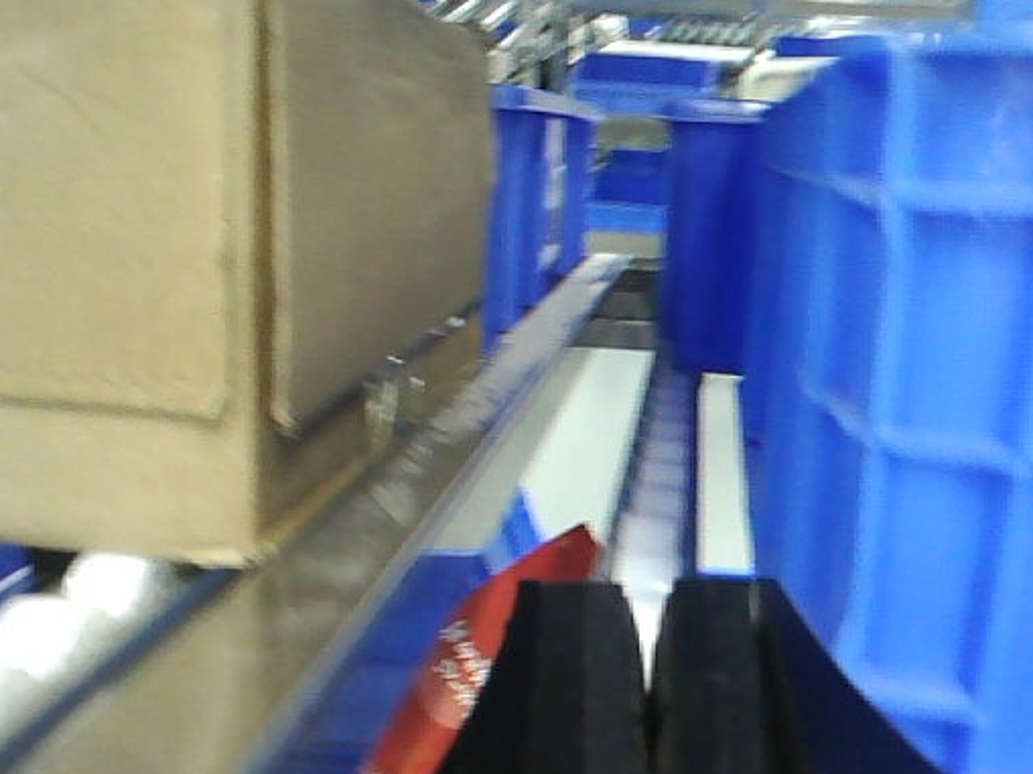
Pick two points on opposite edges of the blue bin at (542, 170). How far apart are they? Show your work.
Actual size ≈ 14.7 cm
Opposite edges: (536, 301), (546, 92)
Size in the image = √((546 - 536)² + (301 - 92)²) = 209 px
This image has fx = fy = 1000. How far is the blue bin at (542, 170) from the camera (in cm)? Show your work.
Distance = focal length · actual size / size in the image = 1000 · 14.7 / 209 = 70.3 cm
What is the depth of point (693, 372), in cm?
64.4
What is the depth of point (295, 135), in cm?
31.0
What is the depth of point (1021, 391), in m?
0.211
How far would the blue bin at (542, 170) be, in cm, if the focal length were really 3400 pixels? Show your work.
Distance = focal length · actual size / size in the image = 3400 · 14.7 / 209 = 239.1 cm
